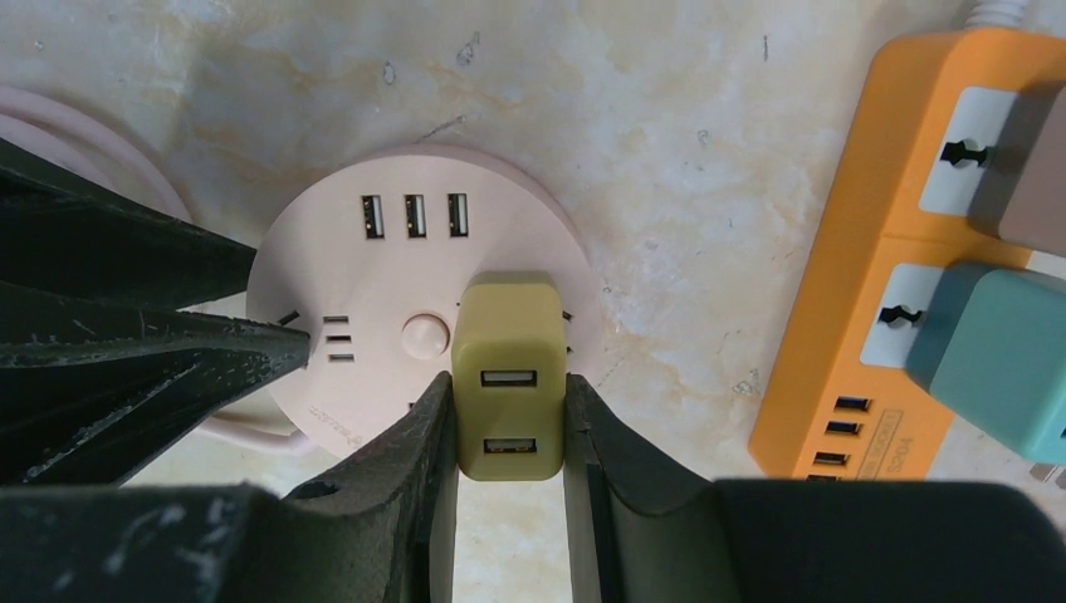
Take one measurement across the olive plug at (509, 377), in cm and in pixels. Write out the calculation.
Actual size ≈ 2.5 cm
Endpoints: (453, 377), (566, 377)
Size in the image = 566 − 453 = 113 px
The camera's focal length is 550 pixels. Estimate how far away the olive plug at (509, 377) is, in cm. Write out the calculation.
Distance = focal length × actual size / size in the image = 550 × 2.5 / 113 = 12.2 cm
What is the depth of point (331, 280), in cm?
15.8
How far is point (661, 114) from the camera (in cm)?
17.1
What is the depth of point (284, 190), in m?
0.175
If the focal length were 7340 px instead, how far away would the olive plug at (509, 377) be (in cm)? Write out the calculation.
Distance = focal length × actual size / size in the image = 7340 × 2.5 / 113 = 162.4 cm
